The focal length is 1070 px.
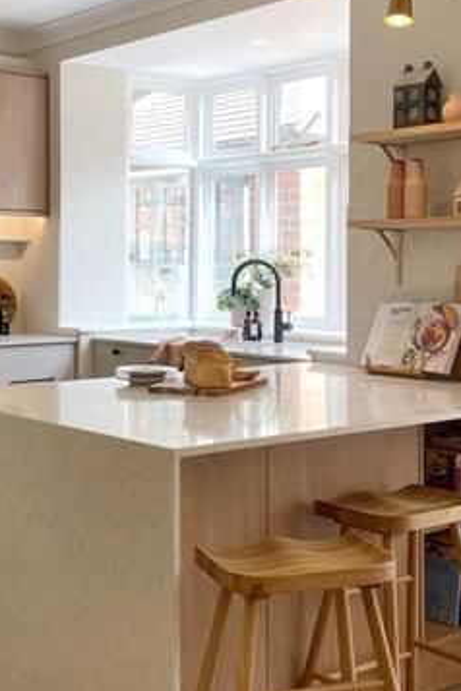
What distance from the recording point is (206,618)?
2594mm

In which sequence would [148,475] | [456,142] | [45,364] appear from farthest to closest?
[45,364], [456,142], [148,475]

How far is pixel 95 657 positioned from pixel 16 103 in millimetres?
3745

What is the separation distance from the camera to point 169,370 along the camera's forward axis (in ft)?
10.8

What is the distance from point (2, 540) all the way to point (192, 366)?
72cm

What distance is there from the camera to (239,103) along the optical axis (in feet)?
19.6

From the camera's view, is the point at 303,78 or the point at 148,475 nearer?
the point at 148,475

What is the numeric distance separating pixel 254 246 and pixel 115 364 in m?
1.09

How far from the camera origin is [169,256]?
20.3 feet

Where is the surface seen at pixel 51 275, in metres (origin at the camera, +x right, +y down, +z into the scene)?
(-0.96, -0.37, 5.69)

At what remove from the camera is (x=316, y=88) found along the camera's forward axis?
550 cm

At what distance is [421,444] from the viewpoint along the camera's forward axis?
318cm

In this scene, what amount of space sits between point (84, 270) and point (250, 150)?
1.13 meters

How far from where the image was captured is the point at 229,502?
2651 mm

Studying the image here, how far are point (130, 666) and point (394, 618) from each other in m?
0.74

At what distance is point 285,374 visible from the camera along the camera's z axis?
3.62 meters

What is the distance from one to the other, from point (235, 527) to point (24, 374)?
2.81 metres

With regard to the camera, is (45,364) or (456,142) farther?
(45,364)

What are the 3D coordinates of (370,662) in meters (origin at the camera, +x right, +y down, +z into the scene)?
(0.36, 0.81, 2.89)

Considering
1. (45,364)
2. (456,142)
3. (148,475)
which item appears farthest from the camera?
(45,364)

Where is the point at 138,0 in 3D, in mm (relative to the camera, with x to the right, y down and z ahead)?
(-435, -1641, 4955)

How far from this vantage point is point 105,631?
2367 mm

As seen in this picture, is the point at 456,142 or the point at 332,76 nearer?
the point at 456,142
